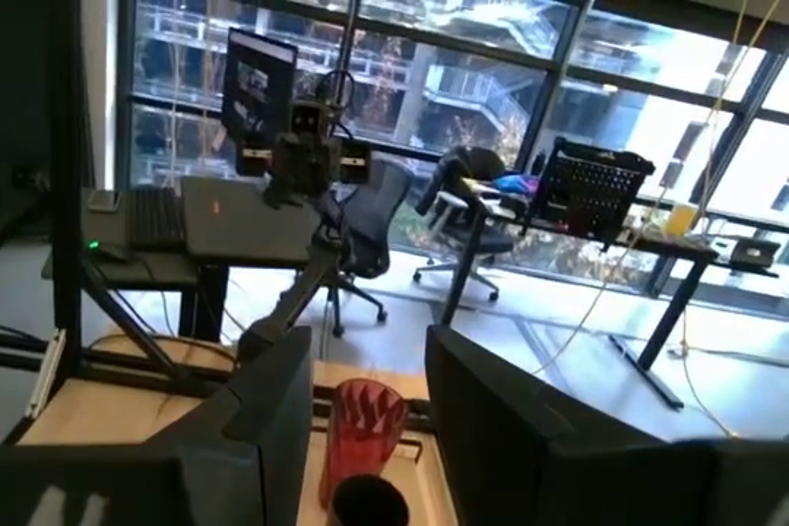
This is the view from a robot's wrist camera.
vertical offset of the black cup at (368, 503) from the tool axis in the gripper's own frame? You'd move 341 mm down.
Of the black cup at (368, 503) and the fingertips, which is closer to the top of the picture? The fingertips are nearer the top of the picture than the black cup at (368, 503).
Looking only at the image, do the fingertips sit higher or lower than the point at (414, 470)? The fingertips are higher in the image.
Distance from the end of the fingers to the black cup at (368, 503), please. Distance is 434 mm.
